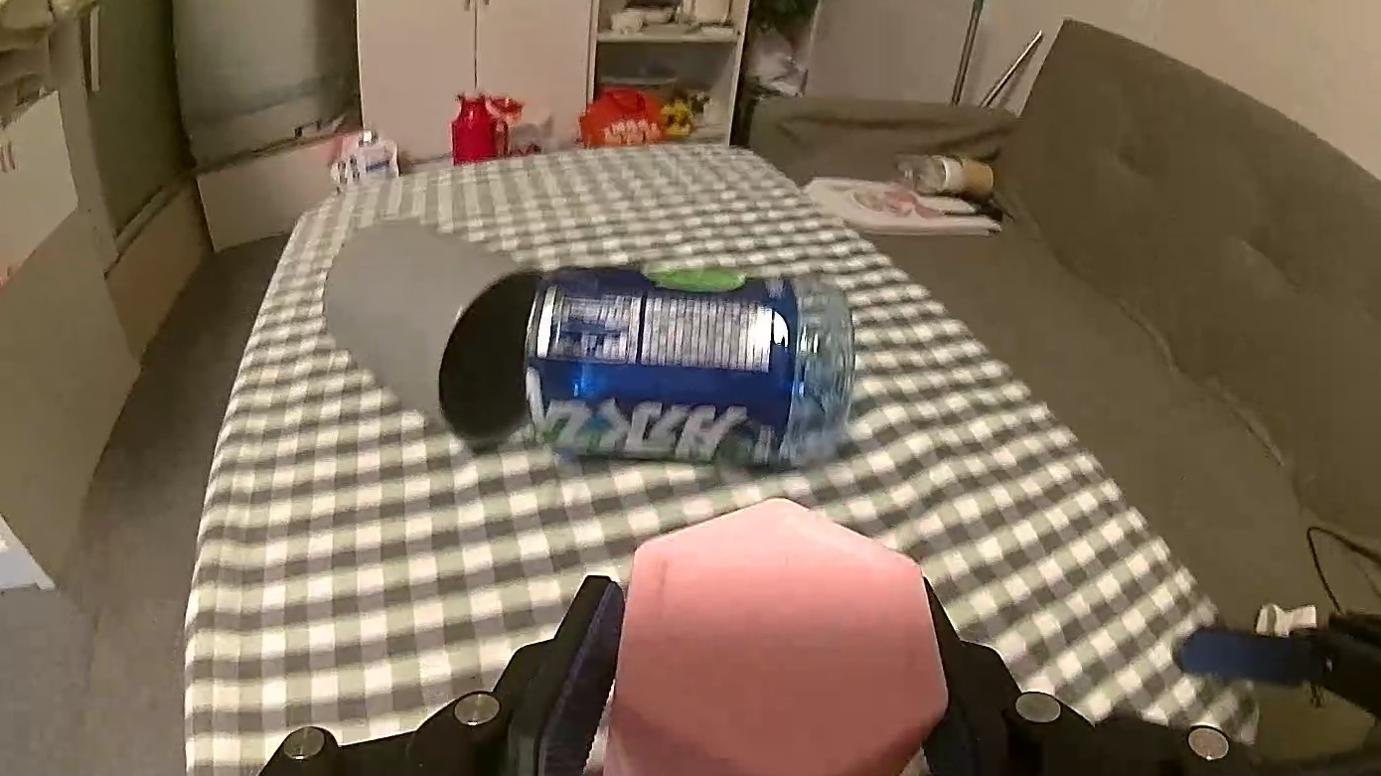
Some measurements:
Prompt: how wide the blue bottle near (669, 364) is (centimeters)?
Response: Around 6.7 centimeters, I'd say.

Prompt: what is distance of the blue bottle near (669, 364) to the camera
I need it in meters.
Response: It's about 0.193 meters away.

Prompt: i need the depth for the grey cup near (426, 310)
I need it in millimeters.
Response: That's 185 millimeters.

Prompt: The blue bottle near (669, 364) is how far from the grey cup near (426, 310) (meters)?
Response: ~0.088 meters

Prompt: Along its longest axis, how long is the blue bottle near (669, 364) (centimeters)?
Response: 11.0 centimeters, roughly.

